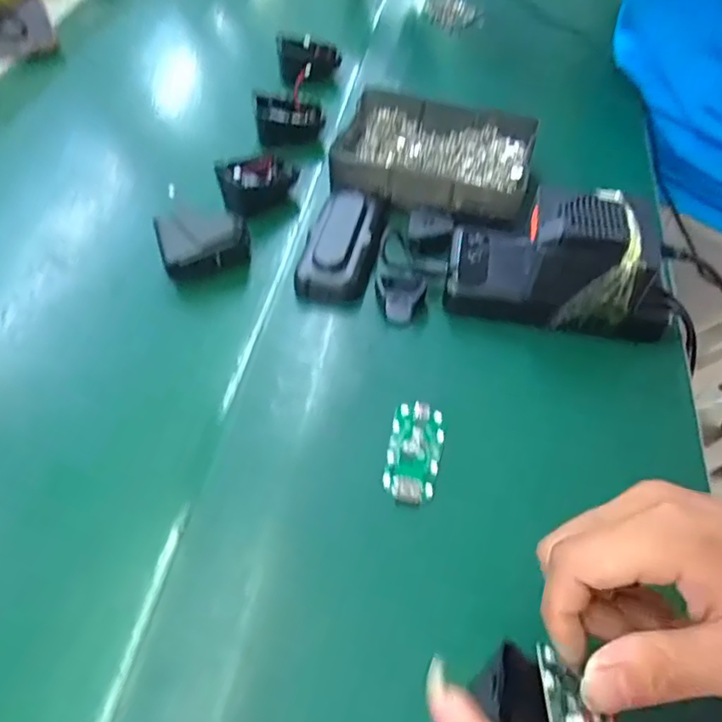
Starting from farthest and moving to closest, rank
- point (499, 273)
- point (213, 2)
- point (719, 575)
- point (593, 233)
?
1. point (213, 2)
2. point (499, 273)
3. point (593, 233)
4. point (719, 575)

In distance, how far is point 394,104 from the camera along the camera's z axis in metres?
0.539

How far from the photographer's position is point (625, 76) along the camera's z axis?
0.645m

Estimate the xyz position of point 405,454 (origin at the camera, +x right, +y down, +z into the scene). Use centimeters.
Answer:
(2.7, 5.7, 35.7)

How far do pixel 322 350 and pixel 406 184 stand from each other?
0.155 metres

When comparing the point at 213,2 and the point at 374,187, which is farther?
the point at 213,2

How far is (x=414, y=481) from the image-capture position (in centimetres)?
34.5

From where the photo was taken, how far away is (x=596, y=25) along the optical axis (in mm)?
625

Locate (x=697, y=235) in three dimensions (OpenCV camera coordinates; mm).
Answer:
(360, -134, 630)

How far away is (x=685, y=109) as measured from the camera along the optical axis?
1.955 ft

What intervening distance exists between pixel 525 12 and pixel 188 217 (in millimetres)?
459

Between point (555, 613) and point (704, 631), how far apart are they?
0.050 metres

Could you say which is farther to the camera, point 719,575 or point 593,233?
point 593,233

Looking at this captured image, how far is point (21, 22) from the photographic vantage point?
832 millimetres

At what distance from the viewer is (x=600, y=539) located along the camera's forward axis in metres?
0.223

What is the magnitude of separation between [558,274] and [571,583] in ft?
0.709

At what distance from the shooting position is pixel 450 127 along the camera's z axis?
540mm

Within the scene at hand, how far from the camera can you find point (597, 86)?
66.9 cm

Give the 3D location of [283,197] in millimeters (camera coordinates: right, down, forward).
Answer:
(-67, -141, 507)

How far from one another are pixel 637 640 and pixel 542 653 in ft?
0.130

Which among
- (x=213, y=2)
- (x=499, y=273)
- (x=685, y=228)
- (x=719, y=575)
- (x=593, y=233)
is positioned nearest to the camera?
(x=719, y=575)

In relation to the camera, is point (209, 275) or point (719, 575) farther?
point (209, 275)

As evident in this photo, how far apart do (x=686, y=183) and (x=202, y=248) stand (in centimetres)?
50.9
